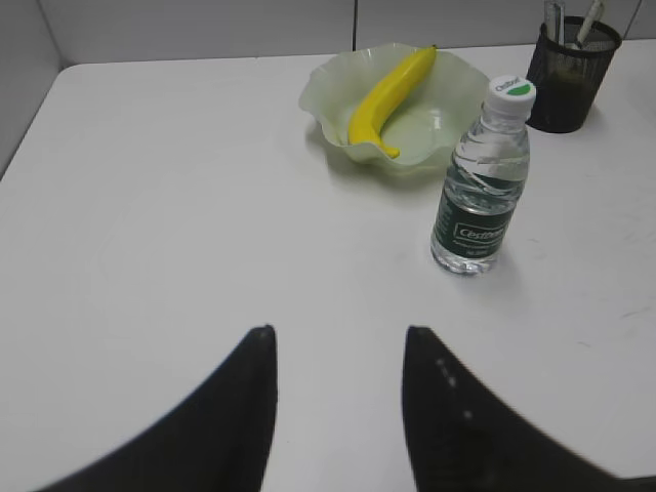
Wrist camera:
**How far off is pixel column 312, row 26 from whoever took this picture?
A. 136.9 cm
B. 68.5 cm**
B. 68.5 cm

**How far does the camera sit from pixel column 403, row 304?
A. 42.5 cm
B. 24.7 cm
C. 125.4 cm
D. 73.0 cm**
A. 42.5 cm

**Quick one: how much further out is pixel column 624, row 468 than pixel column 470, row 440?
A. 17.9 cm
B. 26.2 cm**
B. 26.2 cm

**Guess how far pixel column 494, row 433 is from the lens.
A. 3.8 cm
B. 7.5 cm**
B. 7.5 cm

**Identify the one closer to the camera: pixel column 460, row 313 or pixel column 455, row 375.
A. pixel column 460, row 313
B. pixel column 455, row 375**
B. pixel column 455, row 375

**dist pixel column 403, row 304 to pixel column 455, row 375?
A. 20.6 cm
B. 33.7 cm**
B. 33.7 cm

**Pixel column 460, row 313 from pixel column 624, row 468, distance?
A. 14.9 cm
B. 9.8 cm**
A. 14.9 cm

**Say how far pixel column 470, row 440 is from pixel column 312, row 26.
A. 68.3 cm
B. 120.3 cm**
A. 68.3 cm

